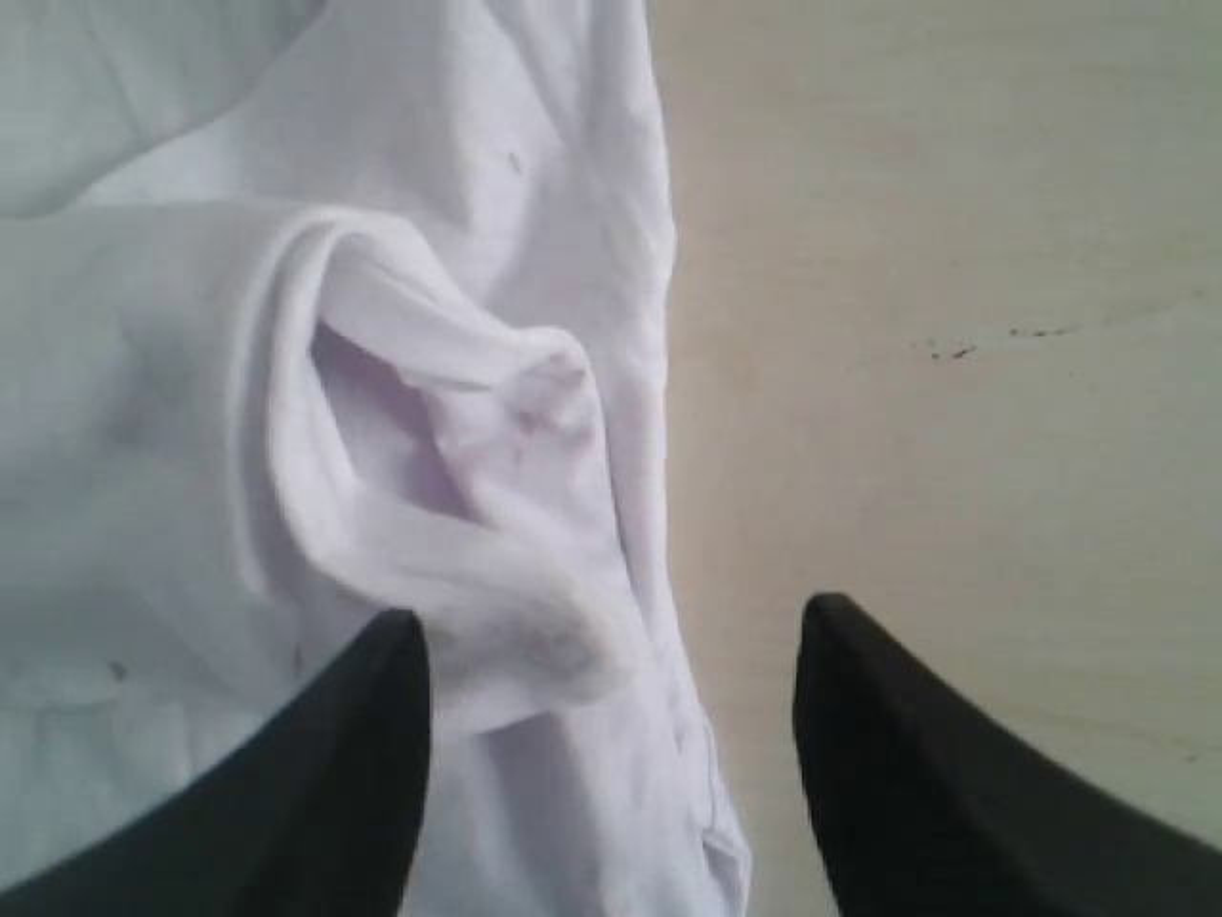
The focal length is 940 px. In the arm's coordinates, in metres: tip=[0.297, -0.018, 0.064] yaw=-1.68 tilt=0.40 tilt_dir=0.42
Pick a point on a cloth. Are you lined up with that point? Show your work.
Cloth: at (333, 352)
Where the gripper would land: (678, 587)
Gap right in the image: about -0.061 m
Gap up in the image: about 0.044 m
Image right, in the arm's axes = (cos(yaw), sin(yaw)) = (cos(-1.68), sin(-1.68)) = (-0.109, -0.994)
Image up, in the arm's axes = (-sin(yaw), cos(yaw)) = (0.994, -0.109)
Move = gap right * image right + gap up * image up = -0.061 * (-0.109, -0.994) + 0.044 * (0.994, -0.109) = (0.050, 0.056) m
Target = tip + move = (0.297, -0.018) + (0.050, 0.056) = (0.347, 0.038) m
Length of the move = sqrt(0.050^2 + 0.056^2) = 0.075 m
Lined up (within 0.02 m)? 0.075 >= 0.02, so no
